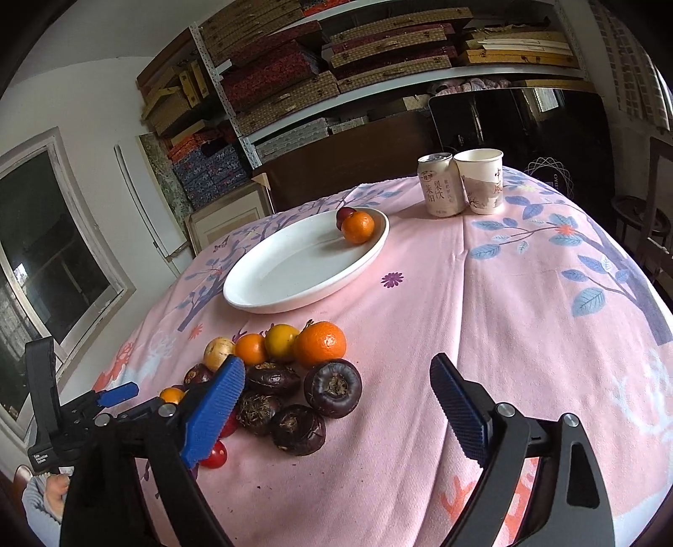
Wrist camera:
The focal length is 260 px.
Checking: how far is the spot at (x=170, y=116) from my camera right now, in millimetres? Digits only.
1091
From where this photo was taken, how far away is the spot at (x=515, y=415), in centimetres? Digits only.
6.1
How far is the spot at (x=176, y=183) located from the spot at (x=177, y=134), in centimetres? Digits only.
35.3
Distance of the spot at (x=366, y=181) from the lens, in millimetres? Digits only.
1137
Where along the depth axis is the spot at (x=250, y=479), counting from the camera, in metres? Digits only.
0.151
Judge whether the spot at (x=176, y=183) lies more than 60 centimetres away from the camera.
Yes
